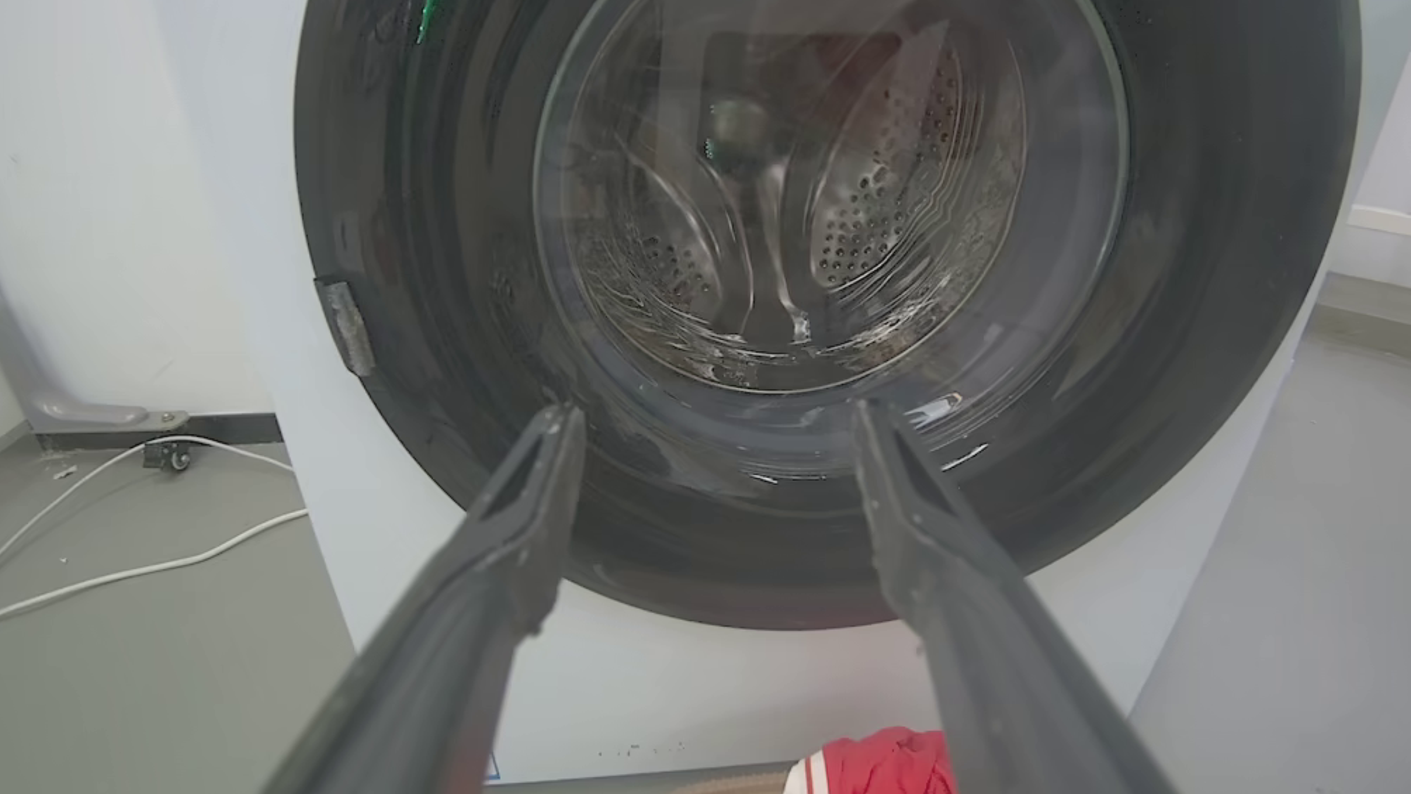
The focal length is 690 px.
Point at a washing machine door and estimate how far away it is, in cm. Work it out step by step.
Position in the image: (426, 245)
Edges: (312, 262), (1318, 262)
Size in pixels = 1318 − 312 = 1006 px
Real size ≈ 49.0 cm
Depth = focal length × real size ÷ size in pixels = 690 × 49.0 ÷ 1006 = 33.6 cm
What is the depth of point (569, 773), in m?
0.556
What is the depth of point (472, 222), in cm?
32.8
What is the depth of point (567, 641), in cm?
47.9
